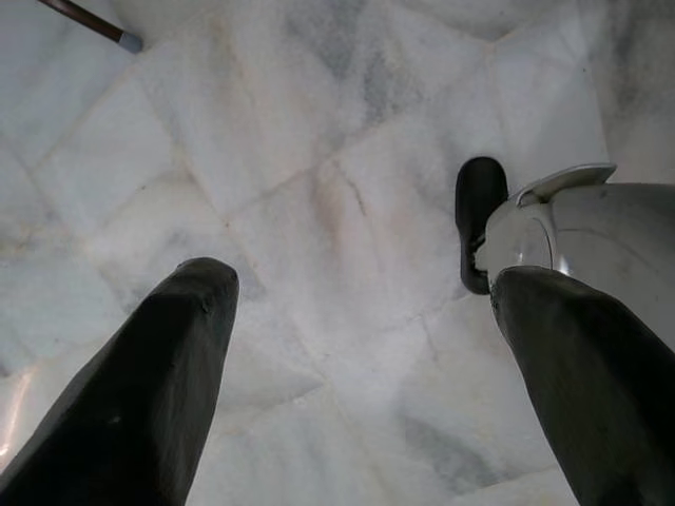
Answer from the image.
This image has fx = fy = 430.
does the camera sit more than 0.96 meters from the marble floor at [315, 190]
No
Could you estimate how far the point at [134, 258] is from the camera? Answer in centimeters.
It's 69.7 centimeters away.
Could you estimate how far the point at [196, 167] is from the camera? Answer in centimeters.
Close to 64.7 centimeters.
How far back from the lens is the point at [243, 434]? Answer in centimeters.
Somewhere near 73.2 centimeters.
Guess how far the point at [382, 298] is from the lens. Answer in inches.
It's about 25.3 inches away.
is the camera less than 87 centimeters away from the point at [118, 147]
Yes
